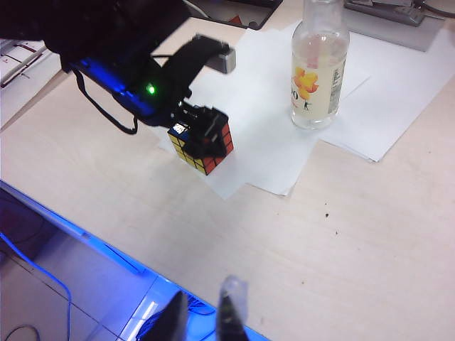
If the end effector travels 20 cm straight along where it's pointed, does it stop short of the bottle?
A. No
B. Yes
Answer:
B
